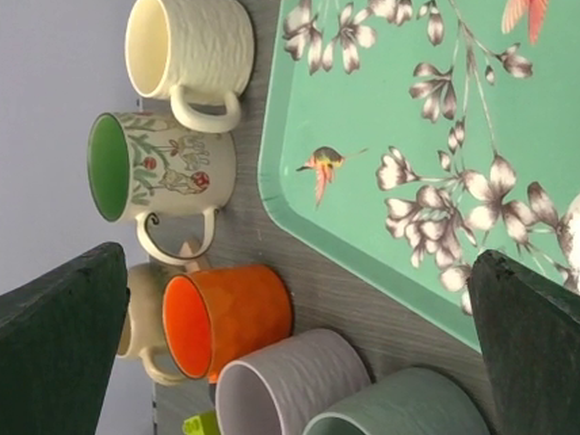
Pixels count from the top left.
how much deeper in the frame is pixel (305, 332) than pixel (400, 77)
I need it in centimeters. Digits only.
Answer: 11.7
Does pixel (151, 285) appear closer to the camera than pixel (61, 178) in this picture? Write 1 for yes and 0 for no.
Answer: 1
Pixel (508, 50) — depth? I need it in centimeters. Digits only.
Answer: 32.8
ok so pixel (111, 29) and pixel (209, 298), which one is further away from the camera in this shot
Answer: pixel (111, 29)
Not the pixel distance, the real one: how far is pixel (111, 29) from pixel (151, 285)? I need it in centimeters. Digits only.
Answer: 37.5
